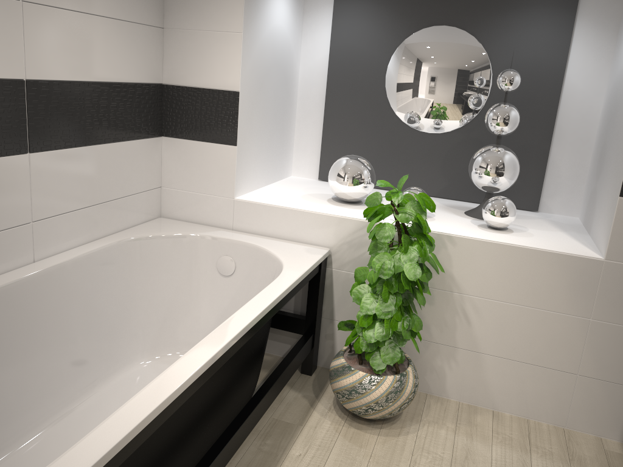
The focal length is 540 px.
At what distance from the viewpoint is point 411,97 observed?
127 inches

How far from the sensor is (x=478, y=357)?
103 inches

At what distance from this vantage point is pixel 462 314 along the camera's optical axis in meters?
2.59

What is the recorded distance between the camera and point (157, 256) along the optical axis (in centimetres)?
273

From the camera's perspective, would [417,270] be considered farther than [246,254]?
No

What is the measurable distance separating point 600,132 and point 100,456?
2.81 meters

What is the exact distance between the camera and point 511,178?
2792 mm

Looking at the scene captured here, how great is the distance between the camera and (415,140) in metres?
3.30

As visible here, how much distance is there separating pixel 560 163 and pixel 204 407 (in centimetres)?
237

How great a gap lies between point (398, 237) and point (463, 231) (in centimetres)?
38

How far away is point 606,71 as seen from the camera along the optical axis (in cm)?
292

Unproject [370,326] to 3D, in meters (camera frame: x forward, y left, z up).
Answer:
(2.35, -0.26, -0.48)

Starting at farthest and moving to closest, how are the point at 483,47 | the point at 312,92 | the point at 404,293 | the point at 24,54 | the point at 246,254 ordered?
1. the point at 312,92
2. the point at 483,47
3. the point at 246,254
4. the point at 404,293
5. the point at 24,54

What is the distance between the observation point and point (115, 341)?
2585 millimetres

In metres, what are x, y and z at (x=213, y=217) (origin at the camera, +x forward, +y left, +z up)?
(2.93, 0.53, -0.01)

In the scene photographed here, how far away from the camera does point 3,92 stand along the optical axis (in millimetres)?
1955

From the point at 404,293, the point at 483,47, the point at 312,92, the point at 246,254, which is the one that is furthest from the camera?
the point at 312,92

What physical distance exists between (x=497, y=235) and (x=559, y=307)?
16.6 inches

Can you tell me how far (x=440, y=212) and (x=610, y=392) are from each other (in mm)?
1161

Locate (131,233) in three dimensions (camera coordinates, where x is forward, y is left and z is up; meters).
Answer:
(2.69, 0.90, -0.09)

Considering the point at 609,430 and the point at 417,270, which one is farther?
the point at 609,430

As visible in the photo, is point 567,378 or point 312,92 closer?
point 567,378

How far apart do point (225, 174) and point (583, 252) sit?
1.77m
